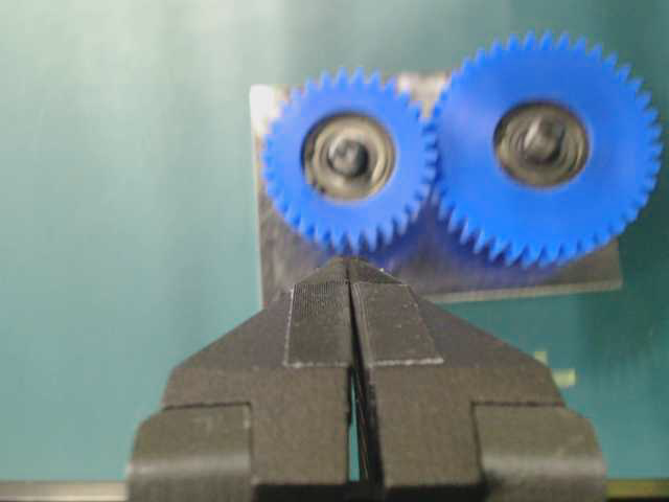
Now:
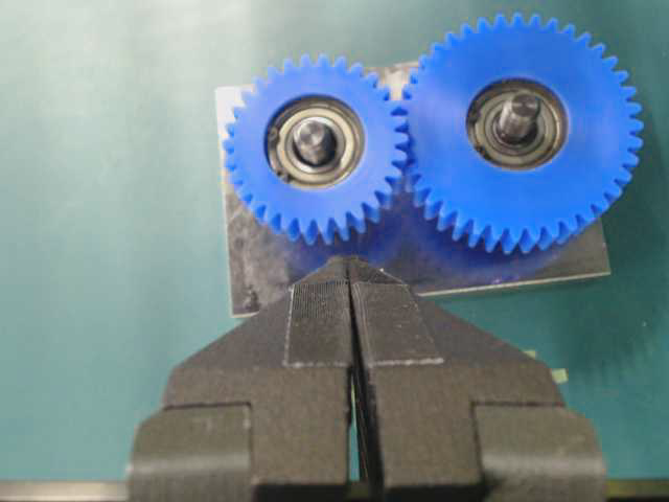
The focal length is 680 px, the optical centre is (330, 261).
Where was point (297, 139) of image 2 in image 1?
[332, 154]
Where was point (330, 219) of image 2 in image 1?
[361, 231]
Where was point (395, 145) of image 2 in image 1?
[425, 161]
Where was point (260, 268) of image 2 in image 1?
[289, 268]
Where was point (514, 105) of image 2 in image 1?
[540, 126]
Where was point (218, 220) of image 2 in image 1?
[251, 221]
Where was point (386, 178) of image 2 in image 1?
[415, 193]
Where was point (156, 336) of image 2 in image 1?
[187, 326]
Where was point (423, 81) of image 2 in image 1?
[453, 98]
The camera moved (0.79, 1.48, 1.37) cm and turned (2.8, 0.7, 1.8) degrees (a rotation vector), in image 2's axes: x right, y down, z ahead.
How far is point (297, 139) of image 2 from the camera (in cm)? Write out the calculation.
In image 1: (332, 154)
Lens distortion: small
Corrected for the turn = (332, 154) rotated by (-2.8, -0.7, -1.8) degrees = (321, 188)
Shift in y = 188 - 139 = 49 px
Pixels from centre = 188 - 261 = -73 px
Depth = (focal length · move down - pixels from centre · move ahead) / shift = (680 · 1.48 - (-73) · 1.37) / 49 = (1006.4 - (-100.01)) / 49 = 1106.41 / 49 = 22.6 cm
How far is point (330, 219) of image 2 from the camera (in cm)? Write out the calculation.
In image 1: (361, 231)
Lens distortion: small
Corrected for the turn = (361, 231) rotated by (-2.8, -0.7, -1.8) degrees = (352, 263)
Shift in y = 263 - 219 = 44 px
Pixels from centre = 263 - 261 = 2 px
Depth = (focal length · move down - pixels from centre · move ahead) / shift = (680 · 1.48 - 2 · 1.37) / 44 = (1006.4 - 2.74) / 44 = 1003.66 / 44 = 22.8 cm
